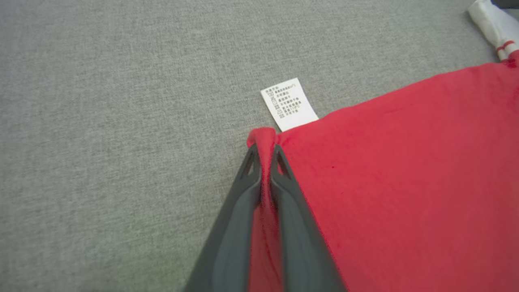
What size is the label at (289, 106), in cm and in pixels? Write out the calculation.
Actual size ≈ 3.0 cm
Edges: (278, 83), (299, 125)
Size in the image = √((299 − 278)² + (125 − 83)²) = 47 px
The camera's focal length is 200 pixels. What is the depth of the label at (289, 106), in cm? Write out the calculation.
Depth = focal length × actual size / size in the image = 200 × 3.0 / 47 = 12.8 cm
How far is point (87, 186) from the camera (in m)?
0.099
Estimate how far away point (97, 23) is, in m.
0.137
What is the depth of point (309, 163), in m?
0.115
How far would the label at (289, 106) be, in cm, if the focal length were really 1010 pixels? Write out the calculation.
Depth = focal length × actual size / size in the image = 1010 × 3.0 / 47 = 64.5 cm
